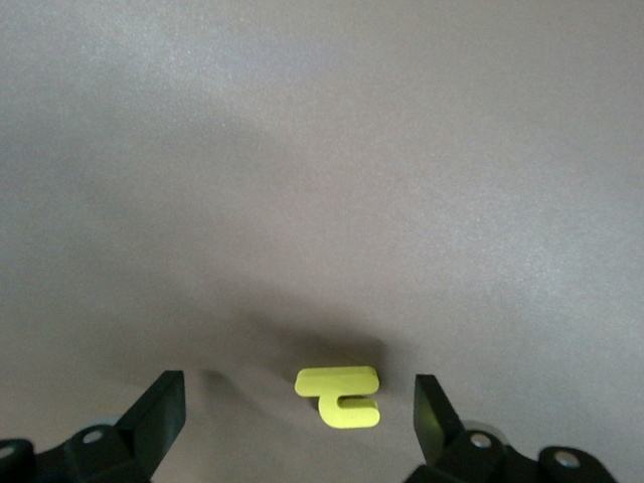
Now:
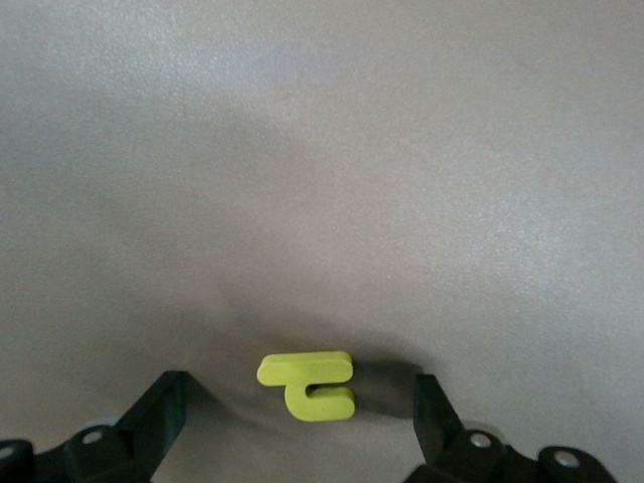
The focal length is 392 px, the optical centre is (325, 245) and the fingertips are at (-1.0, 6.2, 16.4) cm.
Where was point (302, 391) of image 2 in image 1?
[334, 402]
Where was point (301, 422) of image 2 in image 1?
[330, 427]
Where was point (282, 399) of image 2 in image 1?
[314, 407]
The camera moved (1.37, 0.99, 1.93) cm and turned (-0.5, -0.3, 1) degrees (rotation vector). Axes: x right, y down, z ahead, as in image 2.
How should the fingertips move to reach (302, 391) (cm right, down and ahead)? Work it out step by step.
Same point in image 1: (334, 402)
Lens distortion: small
With the camera's turn undone = (334, 402) rotated by (0.5, 0.3, -1) degrees = (339, 398)
Parallax in x = 339 − 302 = 37 px
Pixels from centre = 339 − 325 = 14 px
Depth = (focal length × move right − pixels from centre × move ahead) / parallax = (392 × 1.37 − 14 × 1.93) / 37 = (537.04 − 27.02) / 37 = 510.02 / 37 = 13.8 cm
Right of the camera = (x − centre x) × depth / focal length = (302 − 325) × 13.8 / 392 = -0.8 cm
Down from the camera = (y − centre y) × depth / focal length = (391 − 245) × 13.8 / 392 = 5.1 cm
From the fingertips = (right, down, depth) − fingertips = (-0.8, 5.1, 13.8) − (-1.0, 6.2, 16.4) = (0.2, -1.1, -2.6) cm
Between the fingers? maybe
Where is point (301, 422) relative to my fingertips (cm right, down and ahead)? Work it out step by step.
Same point in image 1: (330, 427)
Lens distortion: small
With the camera's turn undone = (330, 427) rotated by (0.5, 0.3, -1) degrees = (335, 423)
Parallax in x = 335 − 301 = 34 px
Pixels from centre = 335 − 325 = 10 px
Depth = (focal length × move right − pixels from centre × move ahead) / parallax = (392 × 1.37 − 10 × 1.93) / 34 = (537.04 − 19.3) / 34 = 517.74 / 34 = 15.2 cm
Right of the camera = (x − centre x) × depth / focal length = (301 − 325) × 15.2 / 392 = -0.9 cm
Down from the camera = (y − centre y) × depth / focal length = (422 − 245) × 15.2 / 392 = 6.9 cm
From the fingertips = (right, down, depth) − fingertips = (-0.9, 6.9, 15.2) − (-1.0, 6.2, 16.4) = (0.1, 0.7, -1.2) cm
Between the fingers? yes
